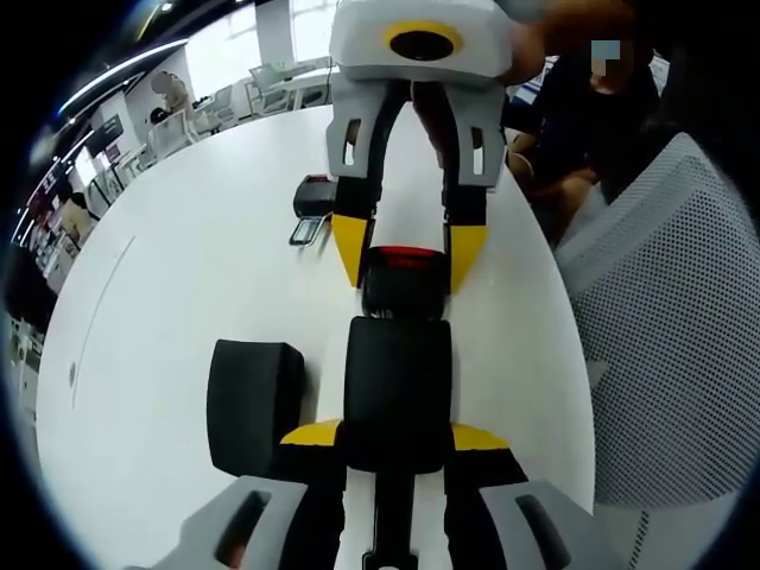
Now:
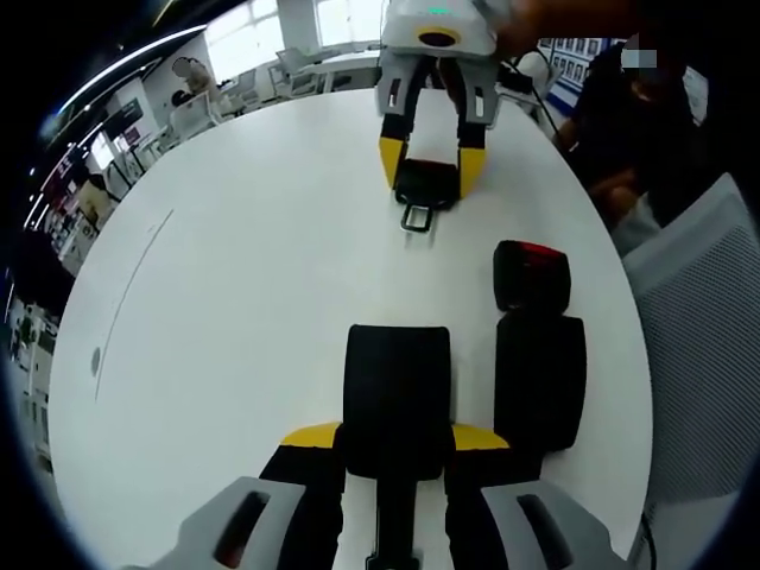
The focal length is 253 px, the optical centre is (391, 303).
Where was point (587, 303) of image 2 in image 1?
[487, 313]
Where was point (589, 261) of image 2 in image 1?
[499, 265]
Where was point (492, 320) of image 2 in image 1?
hidden
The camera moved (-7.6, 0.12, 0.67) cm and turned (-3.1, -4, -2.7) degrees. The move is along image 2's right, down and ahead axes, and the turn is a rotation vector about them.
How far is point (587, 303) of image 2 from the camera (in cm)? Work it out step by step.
Match in image 1: (487, 313)
Lens distortion: too large to triangulate
Depth: about 15.6 cm
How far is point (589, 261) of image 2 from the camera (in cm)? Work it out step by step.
Match in image 1: (499, 265)
Lens distortion: too large to triangulate
Depth: about 17.4 cm
